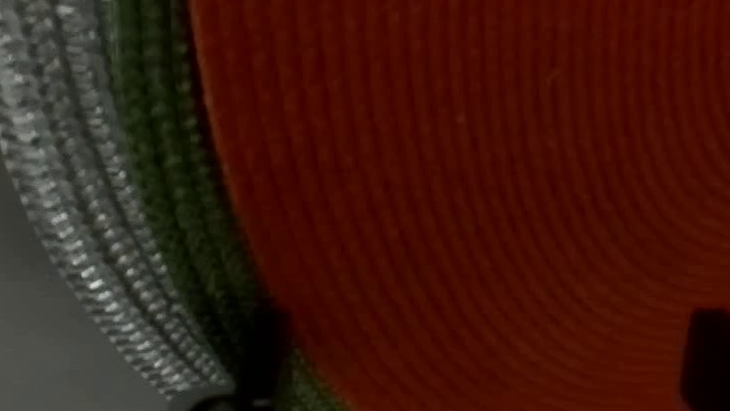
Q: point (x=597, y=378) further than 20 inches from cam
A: Nope.
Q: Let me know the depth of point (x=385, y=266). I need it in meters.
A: 0.160 meters.
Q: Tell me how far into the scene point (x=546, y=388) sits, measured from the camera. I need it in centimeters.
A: 20.3 centimeters.
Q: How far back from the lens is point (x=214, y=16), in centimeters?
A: 12.2 centimeters.
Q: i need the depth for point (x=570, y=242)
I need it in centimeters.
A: 18.6 centimeters.
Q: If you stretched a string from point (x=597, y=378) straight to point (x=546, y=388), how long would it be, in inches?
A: 0.7 inches.
